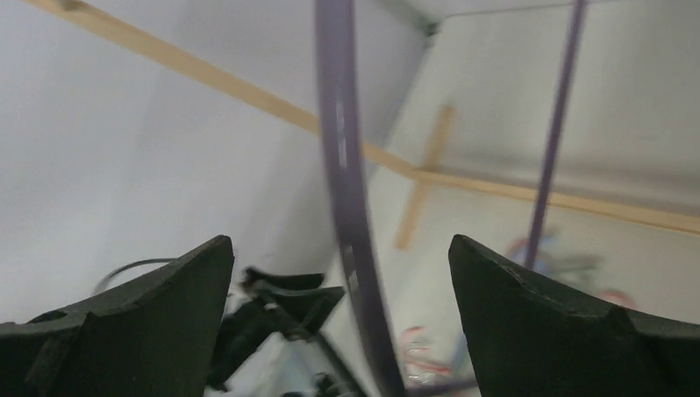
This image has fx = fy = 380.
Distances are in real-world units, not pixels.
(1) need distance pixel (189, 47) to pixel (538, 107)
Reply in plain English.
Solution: Approximately 57.2 cm.
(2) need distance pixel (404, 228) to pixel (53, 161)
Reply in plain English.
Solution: Approximately 60.2 cm.
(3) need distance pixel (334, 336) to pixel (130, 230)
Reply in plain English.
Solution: Approximately 44.8 cm.
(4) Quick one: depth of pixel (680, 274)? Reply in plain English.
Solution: Maybe 38.0 cm.
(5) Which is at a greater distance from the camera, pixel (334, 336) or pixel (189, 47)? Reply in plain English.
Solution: Probably pixel (334, 336).
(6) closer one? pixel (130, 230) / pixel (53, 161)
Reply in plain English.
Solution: pixel (53, 161)
